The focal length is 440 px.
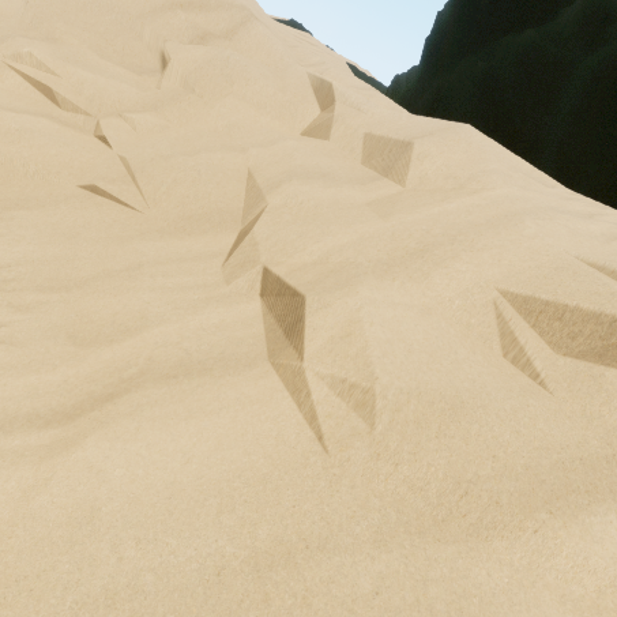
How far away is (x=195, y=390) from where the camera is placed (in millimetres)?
2420

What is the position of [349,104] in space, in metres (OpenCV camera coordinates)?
(0.43, -2.21, 4.50)

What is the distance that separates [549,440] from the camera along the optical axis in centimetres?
200

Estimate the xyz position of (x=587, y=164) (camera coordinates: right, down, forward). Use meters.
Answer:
(5.73, -3.03, 9.13)

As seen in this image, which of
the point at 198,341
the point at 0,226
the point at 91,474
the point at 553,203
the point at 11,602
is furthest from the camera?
the point at 0,226

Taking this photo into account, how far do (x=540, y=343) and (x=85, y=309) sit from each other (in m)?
2.93

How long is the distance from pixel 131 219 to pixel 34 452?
2.28 m

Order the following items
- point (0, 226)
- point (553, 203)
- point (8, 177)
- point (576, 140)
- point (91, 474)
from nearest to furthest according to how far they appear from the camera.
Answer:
1. point (91, 474)
2. point (553, 203)
3. point (0, 226)
4. point (8, 177)
5. point (576, 140)

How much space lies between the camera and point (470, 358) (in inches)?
87.1

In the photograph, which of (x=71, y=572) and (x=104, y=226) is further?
(x=104, y=226)

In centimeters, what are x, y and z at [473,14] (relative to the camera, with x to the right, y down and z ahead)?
(465, -836, 1181)

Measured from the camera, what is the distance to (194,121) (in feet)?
15.3

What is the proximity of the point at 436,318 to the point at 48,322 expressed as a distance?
262 centimetres

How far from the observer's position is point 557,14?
10378 mm

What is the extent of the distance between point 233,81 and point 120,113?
1353mm

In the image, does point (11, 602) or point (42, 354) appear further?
point (42, 354)

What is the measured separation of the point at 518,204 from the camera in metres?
2.88

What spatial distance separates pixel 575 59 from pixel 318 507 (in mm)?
10897

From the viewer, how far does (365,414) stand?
2.00 meters

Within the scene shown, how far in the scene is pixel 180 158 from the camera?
4.07 meters

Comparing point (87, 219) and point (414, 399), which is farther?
point (87, 219)

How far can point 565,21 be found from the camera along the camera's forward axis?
969 centimetres

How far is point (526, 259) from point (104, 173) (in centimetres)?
368
